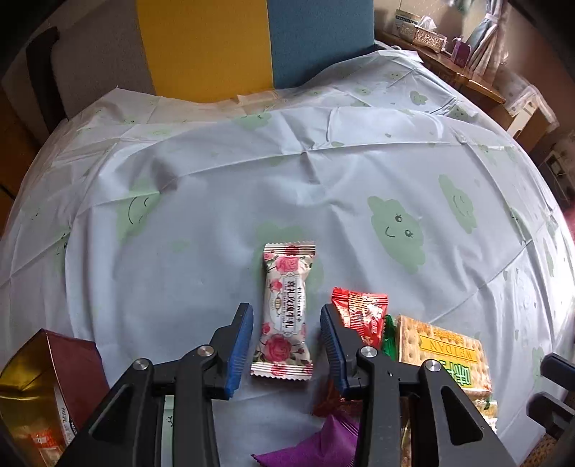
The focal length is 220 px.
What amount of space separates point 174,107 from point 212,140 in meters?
0.434

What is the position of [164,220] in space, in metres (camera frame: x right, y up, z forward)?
(-0.092, 0.023, 0.150)

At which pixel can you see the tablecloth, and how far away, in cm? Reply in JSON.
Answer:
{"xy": [323, 179], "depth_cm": 17.0}

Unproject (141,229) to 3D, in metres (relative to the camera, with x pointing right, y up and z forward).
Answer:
(-0.113, 0.017, 0.146)

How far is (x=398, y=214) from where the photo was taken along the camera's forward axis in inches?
6.35

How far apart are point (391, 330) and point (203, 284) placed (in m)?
0.120

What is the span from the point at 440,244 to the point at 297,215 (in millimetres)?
123

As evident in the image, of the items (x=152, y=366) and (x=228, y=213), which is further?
(x=228, y=213)

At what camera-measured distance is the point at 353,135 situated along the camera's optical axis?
19.5 centimetres

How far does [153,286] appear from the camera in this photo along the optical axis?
0.430ft

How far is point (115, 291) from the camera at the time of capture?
12.7 cm

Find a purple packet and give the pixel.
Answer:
(316, 445)

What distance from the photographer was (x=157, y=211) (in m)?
0.152

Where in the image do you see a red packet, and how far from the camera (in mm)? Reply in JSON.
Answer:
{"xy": [363, 316], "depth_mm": 118}

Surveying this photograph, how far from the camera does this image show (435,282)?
14.0 centimetres

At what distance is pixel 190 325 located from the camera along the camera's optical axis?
123 mm

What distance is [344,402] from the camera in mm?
96

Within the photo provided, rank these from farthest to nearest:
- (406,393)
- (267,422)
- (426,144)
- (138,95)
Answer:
(138,95) > (426,144) > (267,422) > (406,393)

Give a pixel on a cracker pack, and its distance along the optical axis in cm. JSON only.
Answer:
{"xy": [442, 348], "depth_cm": 10.0}

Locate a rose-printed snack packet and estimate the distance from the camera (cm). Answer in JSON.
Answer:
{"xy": [283, 312], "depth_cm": 11.9}

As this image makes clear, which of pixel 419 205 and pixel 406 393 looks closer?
pixel 406 393
